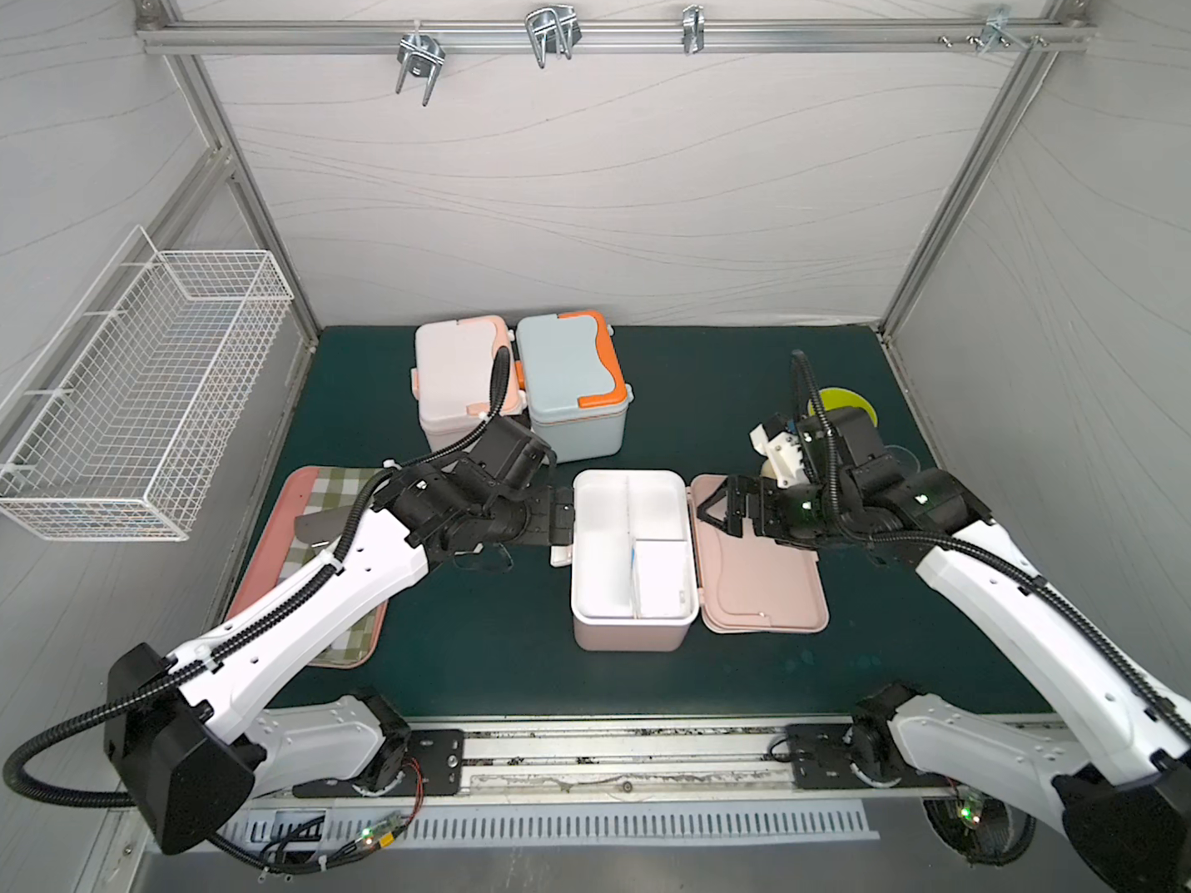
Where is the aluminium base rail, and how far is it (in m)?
(420, 759), 0.750 m
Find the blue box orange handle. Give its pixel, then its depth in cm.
(583, 397), 93.3 cm
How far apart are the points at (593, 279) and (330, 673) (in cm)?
79.2
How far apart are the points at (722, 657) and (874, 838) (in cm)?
24.8
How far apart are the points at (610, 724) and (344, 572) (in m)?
0.48
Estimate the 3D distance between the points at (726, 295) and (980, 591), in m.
0.82
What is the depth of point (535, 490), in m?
0.68
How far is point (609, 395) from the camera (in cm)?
94.0
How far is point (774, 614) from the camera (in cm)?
78.2
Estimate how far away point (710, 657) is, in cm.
84.0
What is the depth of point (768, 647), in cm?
84.6
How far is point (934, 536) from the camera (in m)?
0.49
